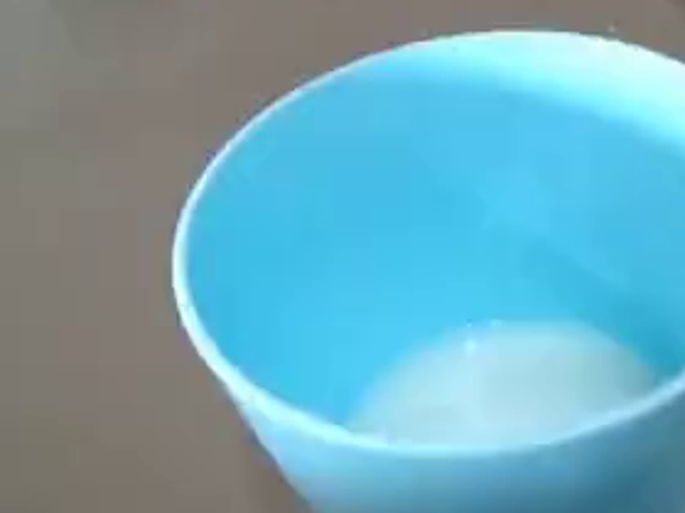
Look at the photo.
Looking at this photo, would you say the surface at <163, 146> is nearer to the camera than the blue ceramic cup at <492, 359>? No
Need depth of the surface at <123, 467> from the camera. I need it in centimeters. About 20.7 cm from the camera.
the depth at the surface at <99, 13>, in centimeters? The surface at <99, 13> sits about 36.9 cm away.
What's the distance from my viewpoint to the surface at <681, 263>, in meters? Looks like 0.146 m.
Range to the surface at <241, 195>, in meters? Roughly 0.143 m.
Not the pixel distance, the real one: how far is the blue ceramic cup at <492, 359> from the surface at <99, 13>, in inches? Straight line: 10.0 in.
